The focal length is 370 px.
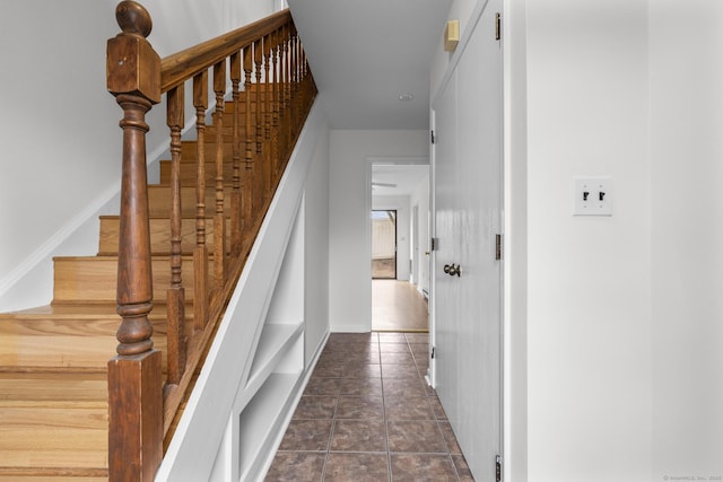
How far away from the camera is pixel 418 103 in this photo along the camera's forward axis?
349 cm

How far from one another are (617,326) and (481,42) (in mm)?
1187

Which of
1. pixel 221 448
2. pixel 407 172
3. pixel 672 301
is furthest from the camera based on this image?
pixel 407 172

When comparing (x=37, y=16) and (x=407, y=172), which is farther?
(x=407, y=172)

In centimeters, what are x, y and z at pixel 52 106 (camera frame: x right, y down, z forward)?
(-134, -58, 160)

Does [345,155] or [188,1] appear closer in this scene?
[188,1]

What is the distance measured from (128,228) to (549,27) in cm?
126

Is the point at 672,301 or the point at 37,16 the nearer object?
the point at 672,301

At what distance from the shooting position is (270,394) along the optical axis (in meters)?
2.26

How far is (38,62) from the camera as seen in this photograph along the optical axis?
1.52m

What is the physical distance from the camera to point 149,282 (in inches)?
32.8

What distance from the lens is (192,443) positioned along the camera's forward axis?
99cm

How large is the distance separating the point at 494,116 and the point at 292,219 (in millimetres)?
1309

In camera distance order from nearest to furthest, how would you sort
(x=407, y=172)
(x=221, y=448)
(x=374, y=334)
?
(x=221, y=448)
(x=374, y=334)
(x=407, y=172)

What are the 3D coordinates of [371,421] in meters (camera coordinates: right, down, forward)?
(0.06, 1.04, 2.13)

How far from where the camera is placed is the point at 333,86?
3.16 m

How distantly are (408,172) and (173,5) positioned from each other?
5106 mm

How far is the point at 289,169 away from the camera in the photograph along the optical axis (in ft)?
7.41

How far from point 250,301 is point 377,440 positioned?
1.07 m

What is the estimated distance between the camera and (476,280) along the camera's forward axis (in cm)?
159

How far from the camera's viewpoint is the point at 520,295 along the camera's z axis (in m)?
1.17

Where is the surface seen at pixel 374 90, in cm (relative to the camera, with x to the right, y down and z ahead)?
(11, -131, 322)

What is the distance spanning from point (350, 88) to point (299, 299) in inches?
72.9
